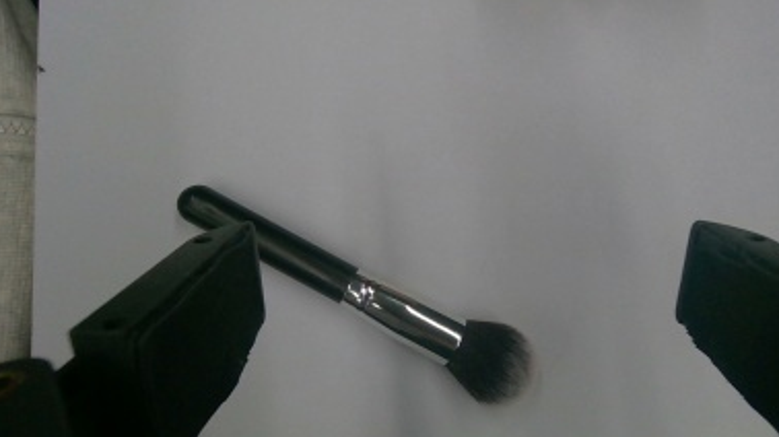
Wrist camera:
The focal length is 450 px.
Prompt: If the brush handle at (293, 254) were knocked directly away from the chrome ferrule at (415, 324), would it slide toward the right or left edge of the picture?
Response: Left.

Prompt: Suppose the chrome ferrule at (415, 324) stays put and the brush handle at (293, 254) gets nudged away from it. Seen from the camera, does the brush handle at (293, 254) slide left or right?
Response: Left.

